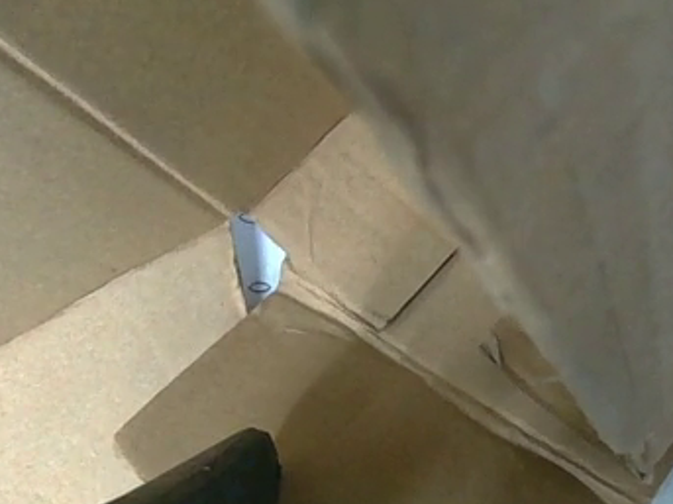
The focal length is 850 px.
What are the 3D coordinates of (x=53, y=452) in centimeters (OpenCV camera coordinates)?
(-6.0, 4.4, 19.4)

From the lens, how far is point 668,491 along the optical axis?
0.483 feet

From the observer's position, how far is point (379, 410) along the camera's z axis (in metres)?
0.150

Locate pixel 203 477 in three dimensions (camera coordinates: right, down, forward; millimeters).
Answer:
(-17, 30, 116)

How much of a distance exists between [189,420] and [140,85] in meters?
0.059

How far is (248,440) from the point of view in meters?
0.136

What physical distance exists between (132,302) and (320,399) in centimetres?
5.4

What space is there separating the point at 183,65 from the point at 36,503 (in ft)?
0.360

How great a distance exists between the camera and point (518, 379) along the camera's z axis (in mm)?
143

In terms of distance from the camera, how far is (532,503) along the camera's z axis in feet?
0.450

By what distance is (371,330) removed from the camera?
0.156m

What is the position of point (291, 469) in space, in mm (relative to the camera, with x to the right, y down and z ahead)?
(-8, 38, 150)

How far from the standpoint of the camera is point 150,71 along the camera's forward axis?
13.6 cm

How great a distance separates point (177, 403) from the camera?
161mm

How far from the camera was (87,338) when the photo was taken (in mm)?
191
